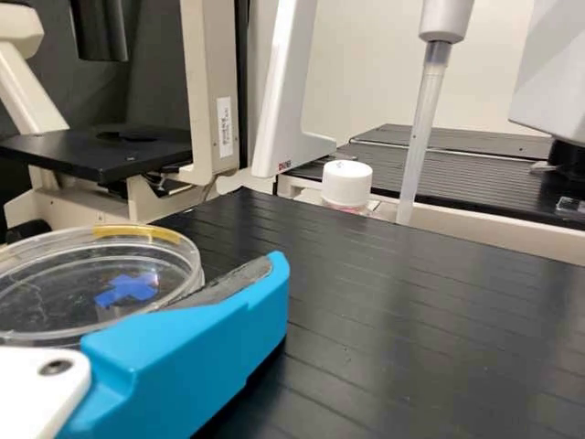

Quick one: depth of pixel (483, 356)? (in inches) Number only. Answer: 6.4
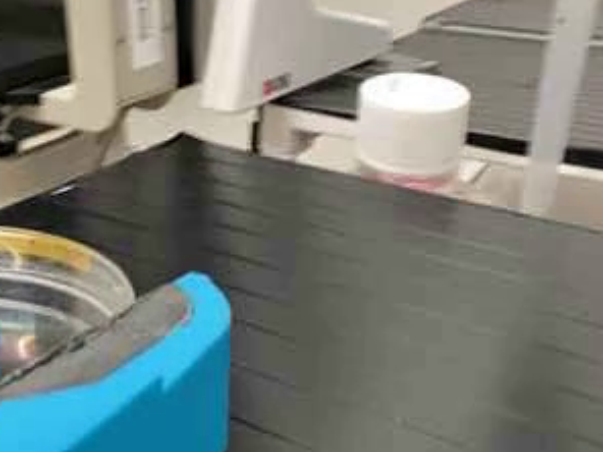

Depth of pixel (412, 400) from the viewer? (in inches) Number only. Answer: 7.7
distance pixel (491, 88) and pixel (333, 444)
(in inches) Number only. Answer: 14.2
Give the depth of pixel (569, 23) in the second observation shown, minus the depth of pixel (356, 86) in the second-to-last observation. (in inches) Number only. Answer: -32.8
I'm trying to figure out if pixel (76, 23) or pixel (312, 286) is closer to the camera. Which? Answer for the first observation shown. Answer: pixel (312, 286)
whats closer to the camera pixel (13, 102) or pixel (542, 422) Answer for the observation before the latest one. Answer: pixel (542, 422)
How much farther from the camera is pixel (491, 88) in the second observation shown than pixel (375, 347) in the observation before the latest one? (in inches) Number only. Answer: 13.5
